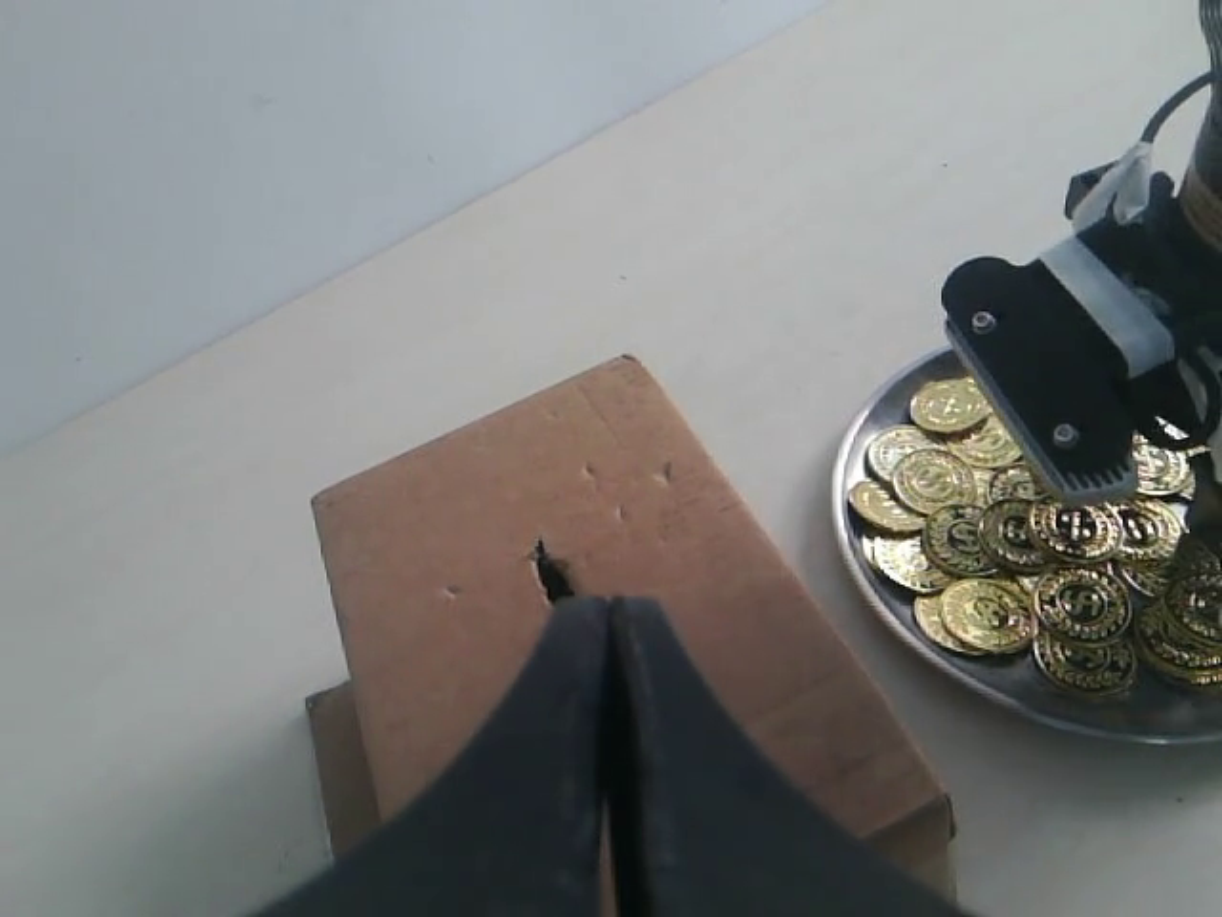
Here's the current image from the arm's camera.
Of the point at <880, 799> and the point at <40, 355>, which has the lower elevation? point at <40, 355>
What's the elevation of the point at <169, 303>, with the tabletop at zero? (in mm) 38
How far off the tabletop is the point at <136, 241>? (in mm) 82
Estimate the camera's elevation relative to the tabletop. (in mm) 344
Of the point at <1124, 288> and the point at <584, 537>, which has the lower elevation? point at <584, 537>
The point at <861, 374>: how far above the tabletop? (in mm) 0
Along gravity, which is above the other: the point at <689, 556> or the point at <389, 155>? point at <689, 556>
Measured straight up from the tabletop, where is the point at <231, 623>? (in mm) 0
